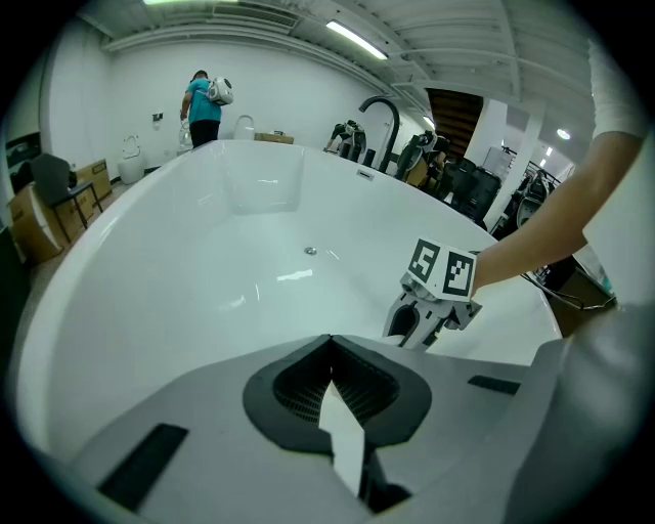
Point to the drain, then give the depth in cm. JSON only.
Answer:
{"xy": [310, 249], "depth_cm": 80.9}

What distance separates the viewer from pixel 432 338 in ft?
0.603

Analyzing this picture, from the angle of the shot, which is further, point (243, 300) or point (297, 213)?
point (297, 213)

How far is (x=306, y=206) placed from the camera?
1014 millimetres

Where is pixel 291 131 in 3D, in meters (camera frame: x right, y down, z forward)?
(-0.752, -2.679, 2.621)

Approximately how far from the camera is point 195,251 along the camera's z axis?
60.0 centimetres

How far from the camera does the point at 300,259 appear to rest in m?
0.734

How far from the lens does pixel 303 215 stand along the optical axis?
1.035 metres

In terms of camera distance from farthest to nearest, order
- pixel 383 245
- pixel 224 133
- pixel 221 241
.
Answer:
1. pixel 224 133
2. pixel 221 241
3. pixel 383 245

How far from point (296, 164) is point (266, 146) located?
24.1 centimetres

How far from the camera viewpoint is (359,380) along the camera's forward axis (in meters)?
0.073

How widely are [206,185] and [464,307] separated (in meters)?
1.134

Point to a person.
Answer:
(204, 101)

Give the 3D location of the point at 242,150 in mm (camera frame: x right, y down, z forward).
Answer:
(-548, -705, 798)

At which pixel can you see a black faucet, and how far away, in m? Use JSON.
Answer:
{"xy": [395, 125], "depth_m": 0.466}

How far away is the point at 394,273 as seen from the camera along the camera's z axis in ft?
1.827

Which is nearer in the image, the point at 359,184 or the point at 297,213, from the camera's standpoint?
the point at 359,184

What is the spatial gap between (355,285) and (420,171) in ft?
7.953

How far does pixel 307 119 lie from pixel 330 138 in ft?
2.329

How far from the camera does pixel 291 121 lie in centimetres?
248.1
